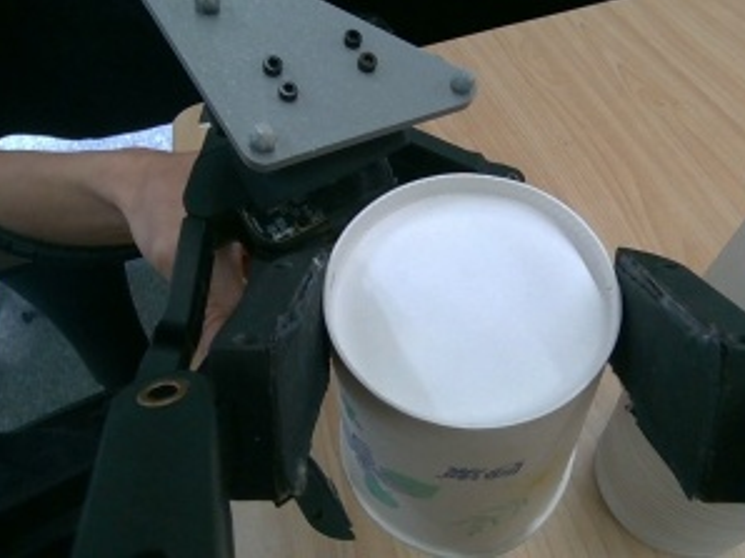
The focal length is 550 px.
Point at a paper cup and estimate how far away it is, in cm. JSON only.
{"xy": [471, 299], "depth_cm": 8.9}
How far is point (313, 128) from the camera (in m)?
0.121
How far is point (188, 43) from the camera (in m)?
0.118
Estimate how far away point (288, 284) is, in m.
0.083
